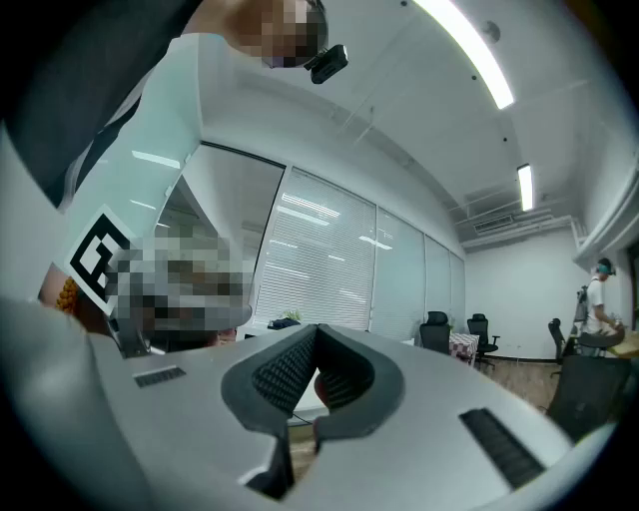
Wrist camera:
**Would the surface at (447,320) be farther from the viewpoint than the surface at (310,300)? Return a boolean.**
True

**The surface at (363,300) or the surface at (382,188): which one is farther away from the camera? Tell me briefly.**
The surface at (382,188), by depth.

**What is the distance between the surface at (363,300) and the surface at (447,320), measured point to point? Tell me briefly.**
1.32 meters

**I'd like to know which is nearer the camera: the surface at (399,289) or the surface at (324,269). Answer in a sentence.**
Pretty sure it's the surface at (324,269).

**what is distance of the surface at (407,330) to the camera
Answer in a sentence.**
The surface at (407,330) sits about 1.61 meters away.

